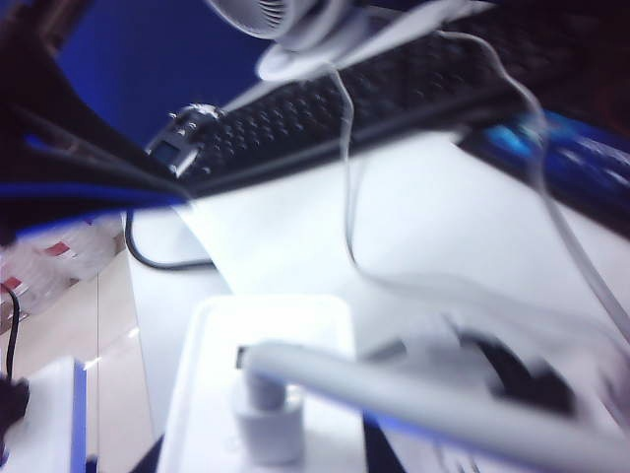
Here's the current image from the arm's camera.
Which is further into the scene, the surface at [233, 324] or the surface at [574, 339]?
the surface at [574, 339]
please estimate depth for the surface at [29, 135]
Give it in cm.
~16.3 cm
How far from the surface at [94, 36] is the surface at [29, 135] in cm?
~63.1 cm
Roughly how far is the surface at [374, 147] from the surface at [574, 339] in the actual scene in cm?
~26.8 cm
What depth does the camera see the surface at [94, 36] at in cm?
~68.3 cm
